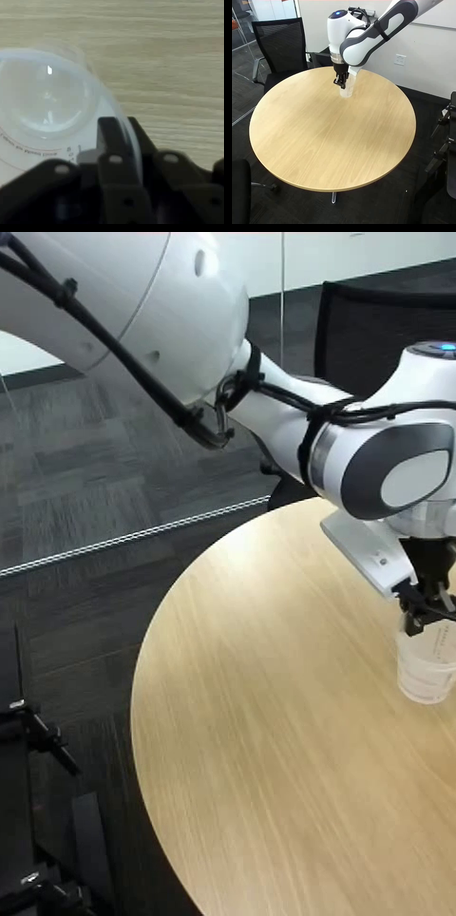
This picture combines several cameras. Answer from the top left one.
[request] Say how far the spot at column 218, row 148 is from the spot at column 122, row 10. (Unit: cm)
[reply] approximately 14.3 cm
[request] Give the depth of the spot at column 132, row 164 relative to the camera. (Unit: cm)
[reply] approximately 12.8 cm
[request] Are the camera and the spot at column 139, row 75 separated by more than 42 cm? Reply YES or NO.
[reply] NO
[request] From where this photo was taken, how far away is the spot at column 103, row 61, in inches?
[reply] approximately 12.2 in
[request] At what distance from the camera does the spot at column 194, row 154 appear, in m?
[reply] approximately 0.345 m
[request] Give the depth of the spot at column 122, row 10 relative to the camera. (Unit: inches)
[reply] approximately 11.6 in
